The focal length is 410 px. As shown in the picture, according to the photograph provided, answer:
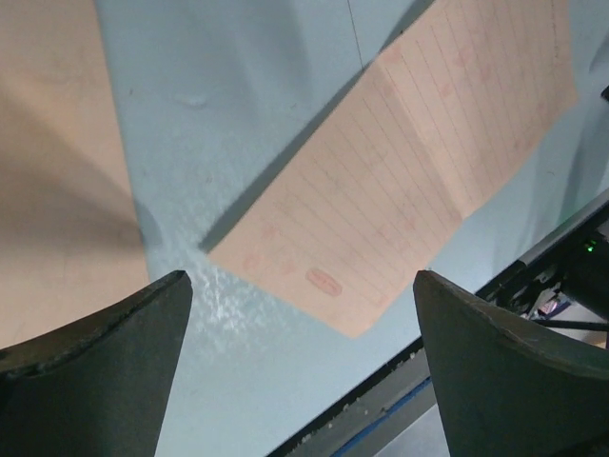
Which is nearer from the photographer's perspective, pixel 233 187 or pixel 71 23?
pixel 71 23

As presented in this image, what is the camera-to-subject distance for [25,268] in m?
0.130

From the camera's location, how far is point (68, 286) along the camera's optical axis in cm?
14.1

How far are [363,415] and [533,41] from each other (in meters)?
0.285

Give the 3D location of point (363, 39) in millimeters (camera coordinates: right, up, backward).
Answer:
(22, 71, -154)

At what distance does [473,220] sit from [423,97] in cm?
11.4

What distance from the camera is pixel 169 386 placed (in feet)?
0.418

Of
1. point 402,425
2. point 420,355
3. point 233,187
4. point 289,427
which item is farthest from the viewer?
point 402,425

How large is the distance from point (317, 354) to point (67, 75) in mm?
198

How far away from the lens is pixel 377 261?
9.22 inches

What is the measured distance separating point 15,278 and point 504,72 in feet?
0.761

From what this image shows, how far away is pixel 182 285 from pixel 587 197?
36.7 centimetres

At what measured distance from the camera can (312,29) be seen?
0.142 meters

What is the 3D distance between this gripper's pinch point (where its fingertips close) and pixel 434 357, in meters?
0.052

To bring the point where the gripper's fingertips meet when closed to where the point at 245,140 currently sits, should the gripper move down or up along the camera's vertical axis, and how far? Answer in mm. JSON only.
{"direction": "up", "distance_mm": 51}

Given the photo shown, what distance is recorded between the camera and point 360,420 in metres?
0.334

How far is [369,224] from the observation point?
213mm

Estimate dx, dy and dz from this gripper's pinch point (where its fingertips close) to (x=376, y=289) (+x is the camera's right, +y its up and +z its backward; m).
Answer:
(0.045, -0.018, -0.100)

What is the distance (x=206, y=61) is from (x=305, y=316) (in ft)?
0.470

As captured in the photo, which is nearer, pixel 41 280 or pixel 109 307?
pixel 109 307

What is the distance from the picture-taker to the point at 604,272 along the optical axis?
1.169ft

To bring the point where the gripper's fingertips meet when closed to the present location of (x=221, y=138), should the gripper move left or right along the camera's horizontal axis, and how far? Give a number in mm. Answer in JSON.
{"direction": "left", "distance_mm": 28}

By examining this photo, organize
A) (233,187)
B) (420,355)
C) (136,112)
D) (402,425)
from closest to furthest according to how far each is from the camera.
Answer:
(136,112) < (233,187) < (420,355) < (402,425)

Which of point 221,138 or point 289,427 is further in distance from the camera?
point 289,427

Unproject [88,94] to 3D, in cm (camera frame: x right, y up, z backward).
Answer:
(-6.1, 3.8, -11.5)

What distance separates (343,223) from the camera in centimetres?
20.2

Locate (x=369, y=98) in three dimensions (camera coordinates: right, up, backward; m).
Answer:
(0.027, 0.054, -0.171)
